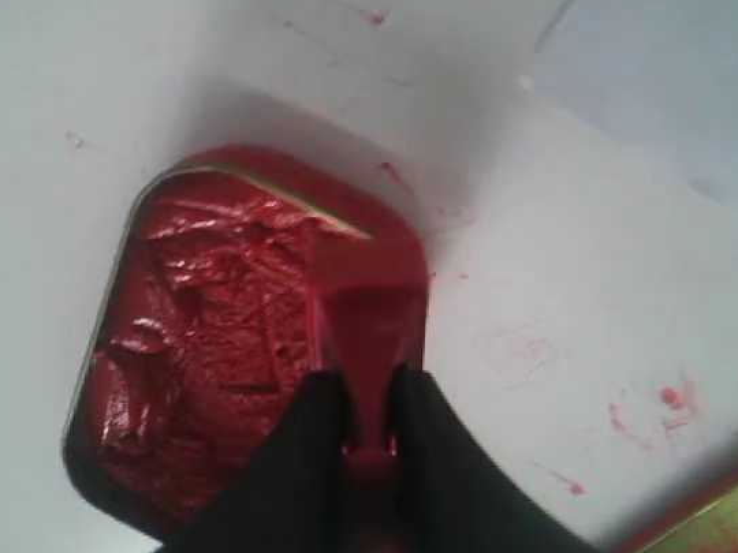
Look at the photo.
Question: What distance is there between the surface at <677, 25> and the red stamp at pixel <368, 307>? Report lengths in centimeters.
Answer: 9.9 cm.

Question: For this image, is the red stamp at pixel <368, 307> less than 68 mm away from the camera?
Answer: No.

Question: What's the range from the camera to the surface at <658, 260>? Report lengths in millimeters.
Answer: 176 mm.

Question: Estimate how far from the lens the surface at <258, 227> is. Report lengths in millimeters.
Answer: 183 mm.

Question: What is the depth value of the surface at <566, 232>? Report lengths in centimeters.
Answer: 17.7 cm.

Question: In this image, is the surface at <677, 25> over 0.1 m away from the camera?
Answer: Yes.

